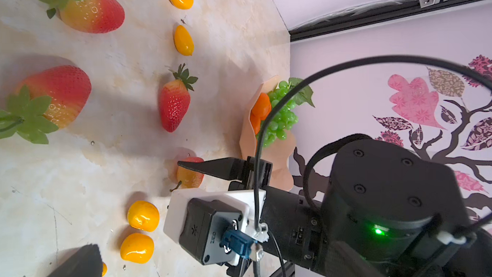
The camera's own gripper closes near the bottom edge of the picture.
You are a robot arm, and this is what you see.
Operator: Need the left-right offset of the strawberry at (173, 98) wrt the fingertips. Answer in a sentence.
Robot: The lateral move that lines the hand up with the strawberry at (173, 98) is 4.2 centimetres left.
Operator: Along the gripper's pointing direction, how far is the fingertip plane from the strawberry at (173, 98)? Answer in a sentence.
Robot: The fingertips would draw level with the strawberry at (173, 98) after a forward move of 19.9 centimetres.
